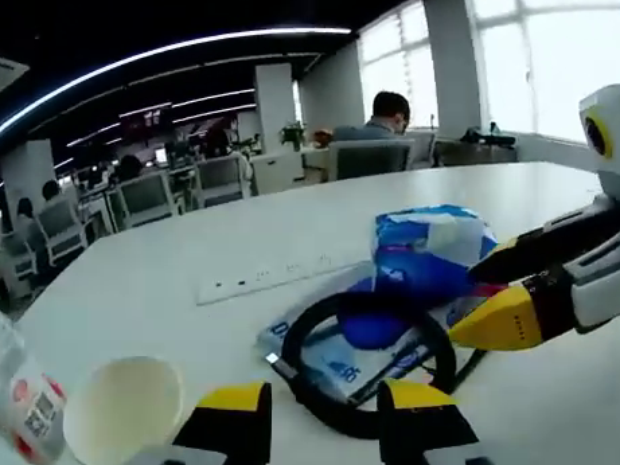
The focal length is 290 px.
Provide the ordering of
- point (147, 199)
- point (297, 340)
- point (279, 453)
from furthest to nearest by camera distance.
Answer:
point (147, 199)
point (297, 340)
point (279, 453)

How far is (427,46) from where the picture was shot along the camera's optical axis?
3058mm

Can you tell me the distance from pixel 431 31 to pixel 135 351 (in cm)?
416.2

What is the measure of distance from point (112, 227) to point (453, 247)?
4097 millimetres

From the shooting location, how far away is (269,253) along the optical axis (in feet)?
1.519

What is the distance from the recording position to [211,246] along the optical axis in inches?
21.23

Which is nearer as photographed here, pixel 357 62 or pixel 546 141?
pixel 546 141

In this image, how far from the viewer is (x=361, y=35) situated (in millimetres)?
4420

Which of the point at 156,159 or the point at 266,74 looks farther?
the point at 266,74

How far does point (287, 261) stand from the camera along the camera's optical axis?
0.426 meters

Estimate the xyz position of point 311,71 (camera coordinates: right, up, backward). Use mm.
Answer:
(-35, 3866, -6073)

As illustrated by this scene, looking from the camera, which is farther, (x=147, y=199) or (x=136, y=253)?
(x=147, y=199)

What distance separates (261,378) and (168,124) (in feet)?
13.706

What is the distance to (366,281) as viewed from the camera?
11.50 inches

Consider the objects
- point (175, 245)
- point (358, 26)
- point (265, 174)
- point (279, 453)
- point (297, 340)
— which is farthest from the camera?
point (358, 26)

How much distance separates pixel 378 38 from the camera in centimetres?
400.0

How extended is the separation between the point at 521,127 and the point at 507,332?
2889mm

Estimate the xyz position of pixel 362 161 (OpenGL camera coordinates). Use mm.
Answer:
(285, 393, -1527)

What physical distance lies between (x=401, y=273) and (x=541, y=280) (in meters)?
0.166

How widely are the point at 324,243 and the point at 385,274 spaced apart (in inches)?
8.60

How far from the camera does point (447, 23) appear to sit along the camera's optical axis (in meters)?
2.482

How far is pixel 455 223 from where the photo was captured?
245 millimetres

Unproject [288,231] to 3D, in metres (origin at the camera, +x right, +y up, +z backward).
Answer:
(-0.042, 0.001, -0.554)
